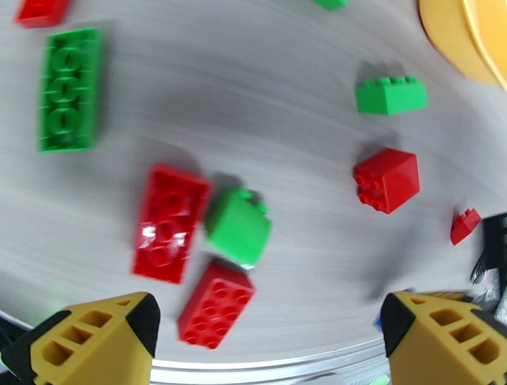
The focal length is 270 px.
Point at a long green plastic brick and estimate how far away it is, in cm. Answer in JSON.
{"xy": [75, 51], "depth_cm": 9.3}
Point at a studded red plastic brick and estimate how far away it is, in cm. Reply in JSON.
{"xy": [177, 195], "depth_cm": 13.2}
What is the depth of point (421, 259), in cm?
26.3
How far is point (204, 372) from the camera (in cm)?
19.6
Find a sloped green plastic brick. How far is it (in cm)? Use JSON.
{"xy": [236, 223], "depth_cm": 14.0}
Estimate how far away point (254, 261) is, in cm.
14.7
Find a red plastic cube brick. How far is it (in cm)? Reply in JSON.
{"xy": [224, 290], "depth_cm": 15.9}
